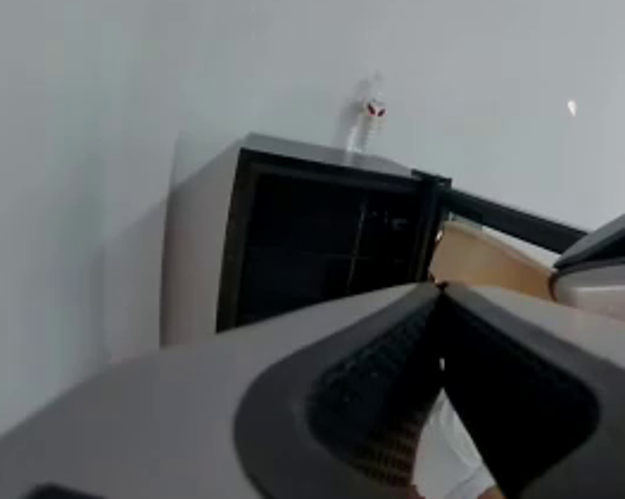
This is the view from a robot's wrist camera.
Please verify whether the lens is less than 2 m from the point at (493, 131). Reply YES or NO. YES
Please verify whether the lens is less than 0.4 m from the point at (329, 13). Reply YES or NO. NO
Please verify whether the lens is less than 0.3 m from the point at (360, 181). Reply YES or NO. NO
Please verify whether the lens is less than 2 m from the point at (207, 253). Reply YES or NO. YES
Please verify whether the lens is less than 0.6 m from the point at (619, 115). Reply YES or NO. NO
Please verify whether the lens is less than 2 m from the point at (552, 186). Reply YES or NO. YES
